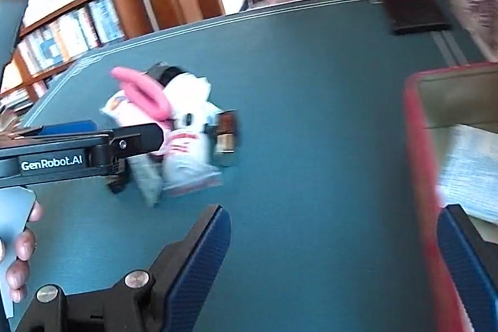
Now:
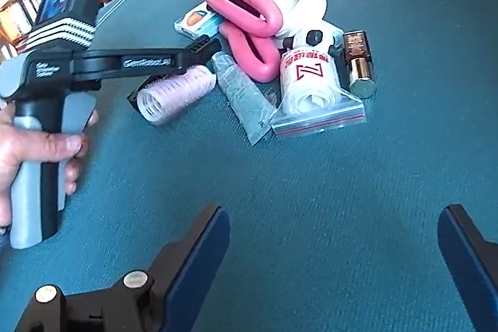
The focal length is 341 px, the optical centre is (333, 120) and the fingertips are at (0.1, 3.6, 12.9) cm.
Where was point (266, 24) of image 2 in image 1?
[159, 110]
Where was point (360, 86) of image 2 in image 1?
[221, 158]
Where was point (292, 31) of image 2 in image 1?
[178, 114]
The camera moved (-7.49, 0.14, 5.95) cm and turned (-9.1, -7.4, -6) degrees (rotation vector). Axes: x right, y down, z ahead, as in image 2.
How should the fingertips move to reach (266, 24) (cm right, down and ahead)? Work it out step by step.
Same point in image 1: (159, 110)
Lens distortion: too large to triangulate
Depth ≈ 26.5 cm
Right of the camera ≈ -5.4 cm
Down from the camera ≈ -7.8 cm
Offset = (right, down, depth) - fingertips = (-5.4, -7.8, 26.5) - (0.1, 3.6, 12.9) = (-5.5, -11.4, 13.6) cm
Would the fingertips close on that exact spot? no
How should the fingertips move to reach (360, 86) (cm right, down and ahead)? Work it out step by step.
Same point in image 1: (221, 158)
Lens distortion: small
With the camera's turn undone = (221, 158) rotated by (9.1, 7.4, 6) degrees = (268, 94)
Parallax in x = 268 - 360 = -92 px
Pixels from centre = 268 - 333 = -65 px
Depth = (focal length * move right - pixels from centre * move ahead) / parallax = (341 * (-7.49) - (-65) * 5.95) / (-92) = (-2554.09 - (-386.75)) / (-92) = -2167.34 / (-92) = 23.6 cm
Right of the camera = (x - centre x) * depth / focal length = (360 - 333) * 23.6 / 341 = 1.9 cm
Down from the camera = (y - centre y) * depth / focal length = (86 - 120) * 23.6 / 341 = -2.4 cm
Offset = (right, down, depth) - fingertips = (1.9, -2.4, 23.6) - (0.1, 3.6, 12.9) = (1.8, -6.0, 10.7) cm
Would the fingertips close on that exact spot? no
